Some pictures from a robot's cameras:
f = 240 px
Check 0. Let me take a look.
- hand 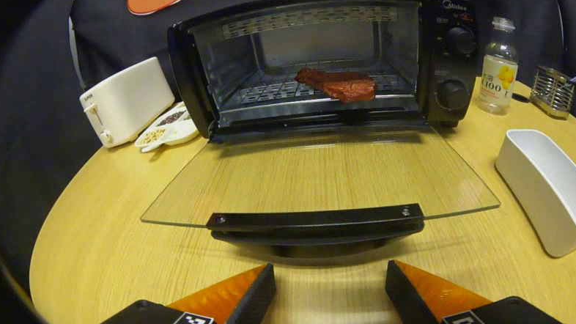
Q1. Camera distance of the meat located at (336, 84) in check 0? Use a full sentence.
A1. The camera is separated from the meat located at (336, 84) in check 0 by 24.6 cm.

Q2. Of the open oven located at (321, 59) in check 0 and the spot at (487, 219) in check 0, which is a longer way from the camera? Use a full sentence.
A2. Between the open oven located at (321, 59) in check 0 and the spot at (487, 219) in check 0, the object deeper in the scene is the open oven located at (321, 59) in check 0.

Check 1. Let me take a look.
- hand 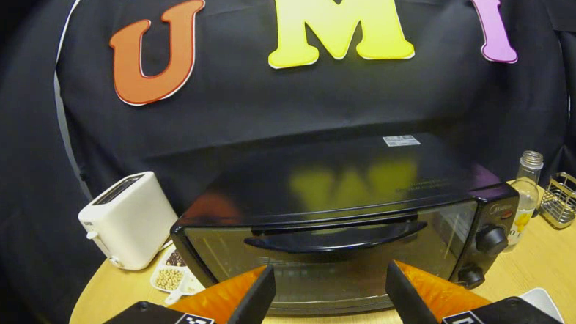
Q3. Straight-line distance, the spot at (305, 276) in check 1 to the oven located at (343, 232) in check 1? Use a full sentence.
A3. Taking depth into account, the spot at (305, 276) in check 1 and the oven located at (343, 232) in check 1 are 7.6 cm apart.

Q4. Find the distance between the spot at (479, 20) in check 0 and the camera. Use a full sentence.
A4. In camera coordinates, the spot at (479, 20) in check 0 has a depth of 13.2 cm.

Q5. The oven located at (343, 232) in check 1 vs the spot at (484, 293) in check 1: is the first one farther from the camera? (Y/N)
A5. N.

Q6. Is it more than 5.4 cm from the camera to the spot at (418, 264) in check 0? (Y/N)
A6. Y.

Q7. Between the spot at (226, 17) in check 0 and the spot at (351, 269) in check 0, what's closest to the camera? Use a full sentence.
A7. Checking the spot at (226, 17) in check 0 against the spot at (351, 269) in check 0, the one with less depth is the spot at (351, 269) in check 0.

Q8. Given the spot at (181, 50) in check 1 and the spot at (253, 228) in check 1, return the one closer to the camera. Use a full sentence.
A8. Of the spot at (181, 50) in check 1 and the spot at (253, 228) in check 1, the shallower in depth is the spot at (253, 228) in check 1.

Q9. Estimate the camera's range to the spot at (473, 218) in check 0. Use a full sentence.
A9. From where the picture was taken, the spot at (473, 218) in check 0 is about 13.7 cm away.

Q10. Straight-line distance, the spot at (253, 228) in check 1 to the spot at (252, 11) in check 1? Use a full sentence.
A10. Measured point to point, the spot at (253, 228) in check 1 and the spot at (252, 11) in check 1 are 51.8 cm apart.

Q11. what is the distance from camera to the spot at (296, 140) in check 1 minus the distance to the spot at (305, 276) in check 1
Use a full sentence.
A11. The depth gap between the spot at (305, 276) in check 1 and the farther spot at (296, 140) in check 1 is 32.4 cm.

